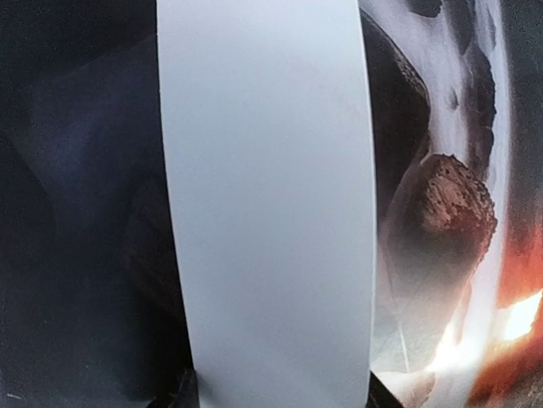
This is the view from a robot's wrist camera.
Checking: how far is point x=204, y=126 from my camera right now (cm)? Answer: 7.7 centimeters
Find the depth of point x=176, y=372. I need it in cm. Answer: 9.2 centimeters
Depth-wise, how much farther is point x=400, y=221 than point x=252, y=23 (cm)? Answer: 2.4 centimeters
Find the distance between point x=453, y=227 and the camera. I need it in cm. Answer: 10.0 centimeters
